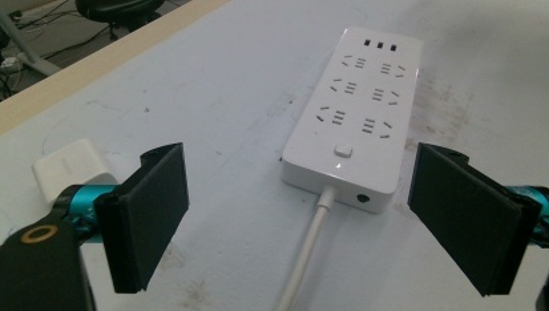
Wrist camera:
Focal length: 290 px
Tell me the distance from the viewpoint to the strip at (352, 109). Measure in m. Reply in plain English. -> It's 0.250 m away.
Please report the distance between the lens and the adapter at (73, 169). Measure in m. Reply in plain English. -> That's 0.220 m.
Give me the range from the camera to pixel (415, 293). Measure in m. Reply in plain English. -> 0.185 m from the camera.
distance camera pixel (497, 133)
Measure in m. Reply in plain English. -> The depth is 0.268 m.
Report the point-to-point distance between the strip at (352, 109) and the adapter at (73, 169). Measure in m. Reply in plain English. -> Just about 0.230 m.
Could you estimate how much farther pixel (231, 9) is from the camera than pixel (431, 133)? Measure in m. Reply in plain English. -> Roughly 0.159 m farther from the camera.
